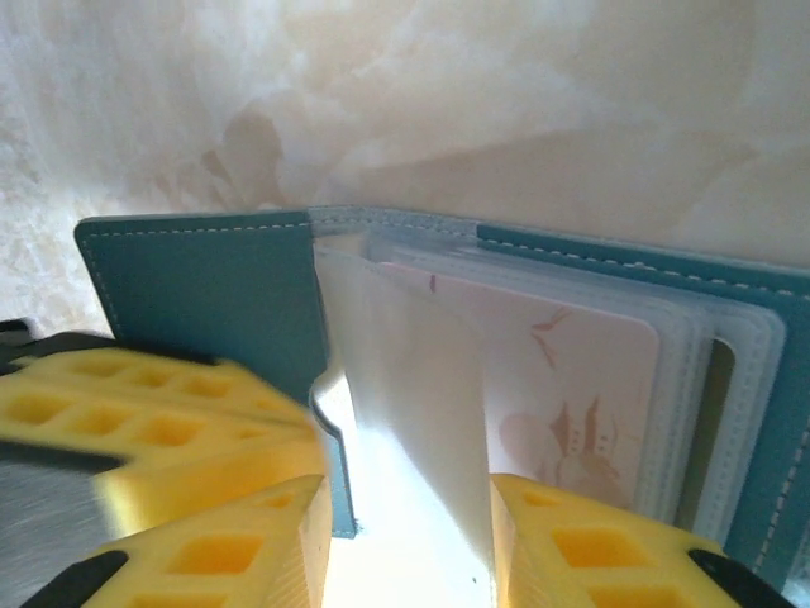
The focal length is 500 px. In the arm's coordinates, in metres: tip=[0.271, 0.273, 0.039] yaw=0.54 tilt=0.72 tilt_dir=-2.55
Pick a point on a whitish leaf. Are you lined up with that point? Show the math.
Whitish leaf: pixel (405, 405)
Going straight down, the gripper lands at: (456, 452)
Gap right in the picture ≈ -0.014 m
Gap up in the picture ≈ 0.005 m
Picture right, in the arm's axes = (cos(yaw), sin(yaw)) = (cos(0.54), sin(0.54)) = (0.858, 0.514)
Picture up, in the arm's axes = (-sin(yaw), cos(yaw)) = (-0.514, 0.858)
Move = gap right × picture right + gap up × picture up = -0.014 × (0.858, 0.514) + 0.005 × (-0.514, 0.858) = (-0.015, -0.003) m
Target = tip + move = (0.271, 0.273) + (-0.015, -0.003) = (0.256, 0.270) m
Length of the move = √((-0.015)² + (-0.003)²) = 0.015 m
Lined up (within 0.02 m)? 0.015 < 0.02, so yes
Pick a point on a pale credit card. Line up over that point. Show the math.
Pale credit card: pixel (570, 380)
Going straight down, the gripper lands at: (456, 452)
Gap right in the picture ≈ 0.020 m
Gap up in the picture ≈ 0.027 m
Picture right, in the arm's axes = (cos(yaw), sin(yaw)) = (cos(0.54), sin(0.54)) = (0.858, 0.514)
Picture up, in the arm's axes = (-sin(yaw), cos(yaw)) = (-0.514, 0.858)
Move = gap right × picture right + gap up × picture up = 0.020 × (0.858, 0.514) + 0.027 × (-0.514, 0.858) = (0.003, 0.033) m
Target = tip + move = (0.271, 0.273) + (0.003, 0.033) = (0.274, 0.306) m
Length of the move = √(0.003² + 0.033²) = 0.033 m
Lined up already (within 0.02 m)? 0.033 ≥ 0.02, so no
